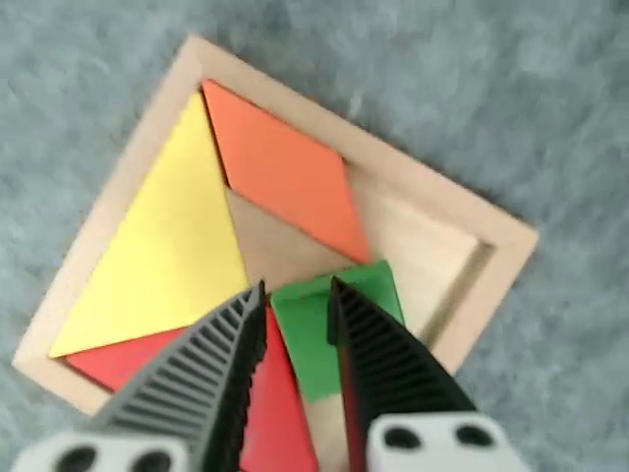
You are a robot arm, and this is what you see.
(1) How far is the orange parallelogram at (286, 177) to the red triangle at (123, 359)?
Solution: around 79 mm
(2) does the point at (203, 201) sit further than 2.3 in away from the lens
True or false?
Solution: true
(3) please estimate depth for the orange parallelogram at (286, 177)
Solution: around 135 mm
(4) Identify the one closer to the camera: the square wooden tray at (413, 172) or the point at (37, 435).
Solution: the square wooden tray at (413, 172)
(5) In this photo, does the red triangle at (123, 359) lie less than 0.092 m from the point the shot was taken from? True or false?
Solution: false
